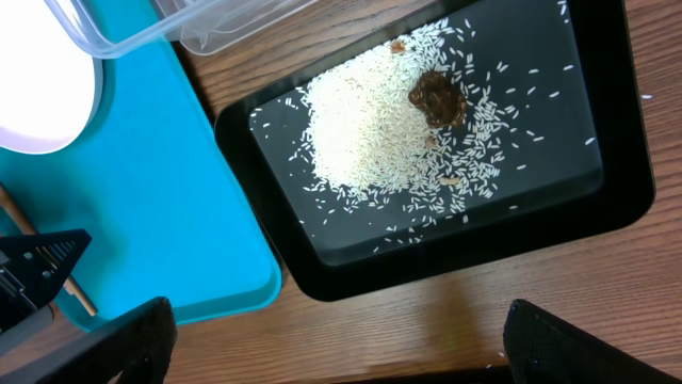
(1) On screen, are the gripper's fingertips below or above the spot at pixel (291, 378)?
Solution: above
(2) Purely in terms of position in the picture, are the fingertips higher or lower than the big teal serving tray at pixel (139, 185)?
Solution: lower
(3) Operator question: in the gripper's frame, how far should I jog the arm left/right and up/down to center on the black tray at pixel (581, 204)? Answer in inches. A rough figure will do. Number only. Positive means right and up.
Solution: (7, -2)
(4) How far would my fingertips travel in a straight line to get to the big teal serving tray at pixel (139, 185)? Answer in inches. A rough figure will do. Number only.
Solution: 13
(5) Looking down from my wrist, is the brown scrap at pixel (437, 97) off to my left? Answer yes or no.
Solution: no
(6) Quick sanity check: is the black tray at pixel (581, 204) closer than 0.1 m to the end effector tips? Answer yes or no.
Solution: no
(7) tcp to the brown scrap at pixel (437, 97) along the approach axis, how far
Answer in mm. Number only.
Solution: 173
